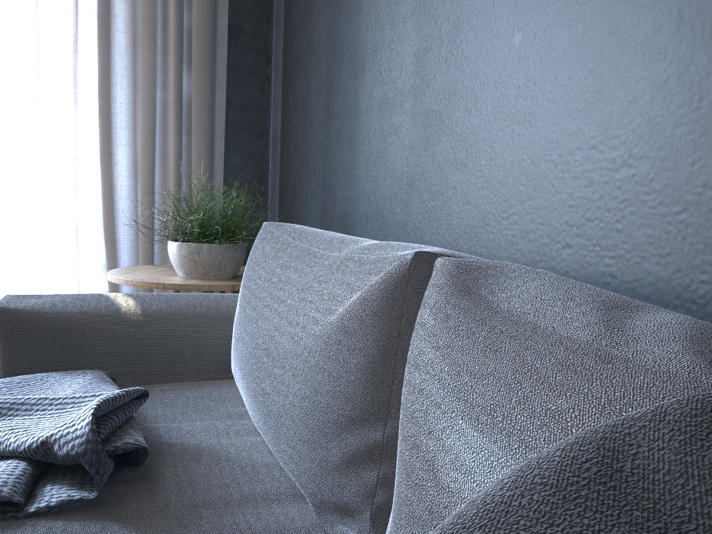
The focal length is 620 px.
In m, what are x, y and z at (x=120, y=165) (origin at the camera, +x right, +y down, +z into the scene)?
(-0.94, -0.44, 2.47)

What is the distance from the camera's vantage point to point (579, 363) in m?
0.42

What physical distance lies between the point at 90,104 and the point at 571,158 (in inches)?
81.7

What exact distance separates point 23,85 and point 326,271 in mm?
2020

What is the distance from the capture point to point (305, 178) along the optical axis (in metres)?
2.28

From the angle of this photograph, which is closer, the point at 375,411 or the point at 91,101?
the point at 375,411

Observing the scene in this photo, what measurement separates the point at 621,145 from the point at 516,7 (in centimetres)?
36

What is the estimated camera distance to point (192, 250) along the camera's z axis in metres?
1.79

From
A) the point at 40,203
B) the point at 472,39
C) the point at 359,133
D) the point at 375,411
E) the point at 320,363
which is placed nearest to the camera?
the point at 375,411

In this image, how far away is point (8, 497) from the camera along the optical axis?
0.80 metres

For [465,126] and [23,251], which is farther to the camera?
[23,251]

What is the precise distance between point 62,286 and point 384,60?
165cm

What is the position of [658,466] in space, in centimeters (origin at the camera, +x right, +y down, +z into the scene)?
(13, 8, 26)

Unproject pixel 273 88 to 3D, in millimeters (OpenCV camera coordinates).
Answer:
(-376, -859, 2813)

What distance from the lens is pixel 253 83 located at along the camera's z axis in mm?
2799

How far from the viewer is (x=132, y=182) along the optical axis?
2521 mm

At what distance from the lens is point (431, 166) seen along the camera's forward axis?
131 centimetres

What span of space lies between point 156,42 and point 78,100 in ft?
1.24

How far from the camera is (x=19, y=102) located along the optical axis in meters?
2.32

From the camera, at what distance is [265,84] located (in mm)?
2817

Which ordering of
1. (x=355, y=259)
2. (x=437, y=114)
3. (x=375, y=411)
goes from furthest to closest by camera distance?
(x=437, y=114) → (x=355, y=259) → (x=375, y=411)

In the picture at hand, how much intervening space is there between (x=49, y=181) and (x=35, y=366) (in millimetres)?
1236

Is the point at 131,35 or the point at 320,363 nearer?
the point at 320,363
